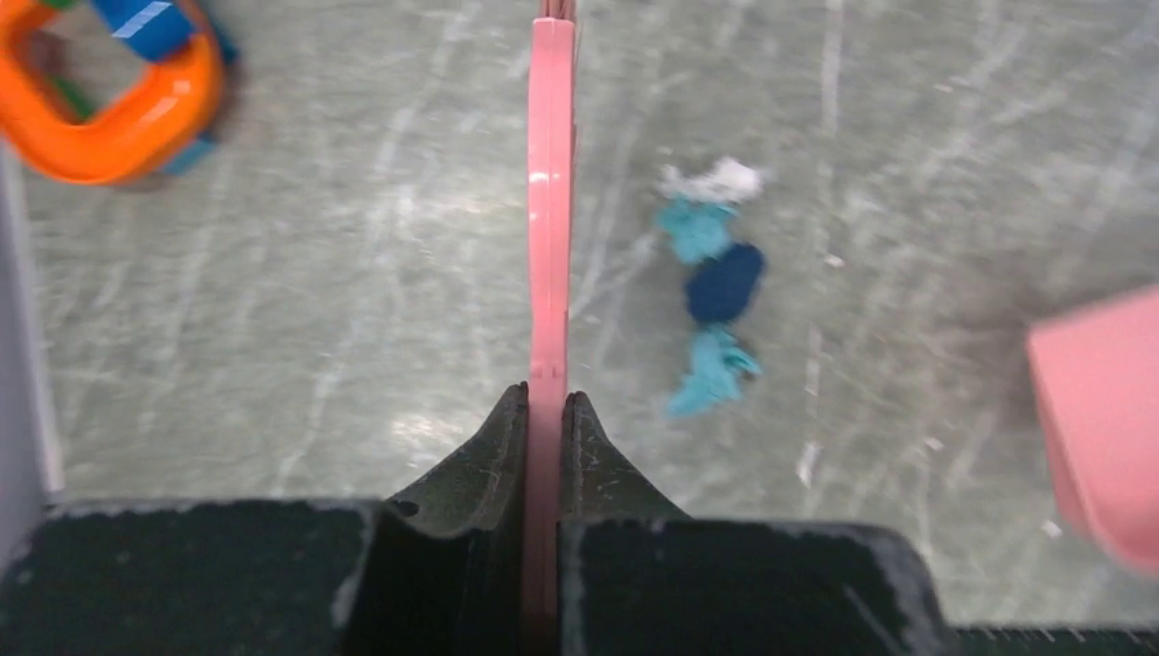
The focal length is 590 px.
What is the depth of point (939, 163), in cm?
36.4
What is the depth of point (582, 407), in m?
0.12
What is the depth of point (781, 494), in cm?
39.7
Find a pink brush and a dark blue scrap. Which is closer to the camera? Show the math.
Pink brush: pixel (552, 33), depth ≈ 14.0 cm
Dark blue scrap: pixel (722, 283), depth ≈ 36.7 cm
Comparison: 14.0 < 36.7
Closer to the camera: pink brush
